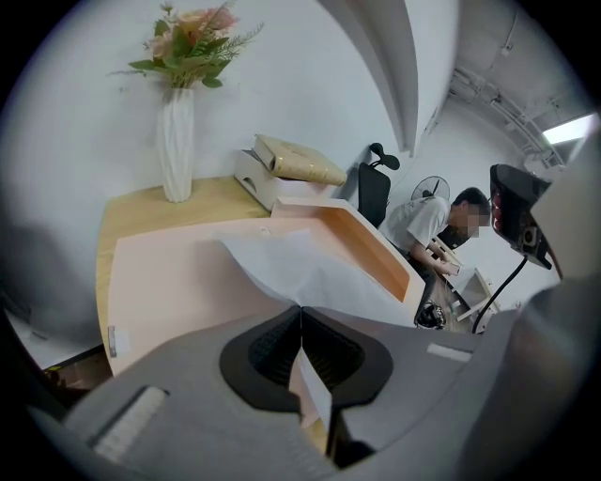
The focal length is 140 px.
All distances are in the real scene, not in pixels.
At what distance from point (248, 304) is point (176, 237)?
169mm

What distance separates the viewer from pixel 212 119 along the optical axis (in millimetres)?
243

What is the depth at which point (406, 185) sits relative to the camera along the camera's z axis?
2.44m

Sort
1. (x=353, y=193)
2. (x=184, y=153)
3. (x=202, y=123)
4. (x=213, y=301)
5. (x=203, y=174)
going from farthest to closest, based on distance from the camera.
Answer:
(x=353, y=193)
(x=203, y=174)
(x=202, y=123)
(x=184, y=153)
(x=213, y=301)

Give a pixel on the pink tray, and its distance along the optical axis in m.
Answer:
[170, 273], 0.158 m

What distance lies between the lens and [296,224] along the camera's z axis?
1.083 feet

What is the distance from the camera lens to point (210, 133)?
0.27 meters

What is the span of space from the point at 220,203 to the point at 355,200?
1.37 metres

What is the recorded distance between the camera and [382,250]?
1.001 feet

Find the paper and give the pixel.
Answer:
[310,268]

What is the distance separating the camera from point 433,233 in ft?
2.13

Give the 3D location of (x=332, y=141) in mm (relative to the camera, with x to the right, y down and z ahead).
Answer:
(156, -473, 605)

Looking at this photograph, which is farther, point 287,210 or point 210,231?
point 287,210

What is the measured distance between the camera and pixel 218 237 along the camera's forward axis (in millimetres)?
230

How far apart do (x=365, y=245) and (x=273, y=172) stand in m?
0.28

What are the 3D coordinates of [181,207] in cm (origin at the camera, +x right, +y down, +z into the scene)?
(-24.7, -6.4, 24.0)

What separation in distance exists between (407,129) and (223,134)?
1941 millimetres

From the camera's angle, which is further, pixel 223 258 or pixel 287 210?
pixel 287 210

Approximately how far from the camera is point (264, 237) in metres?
0.27
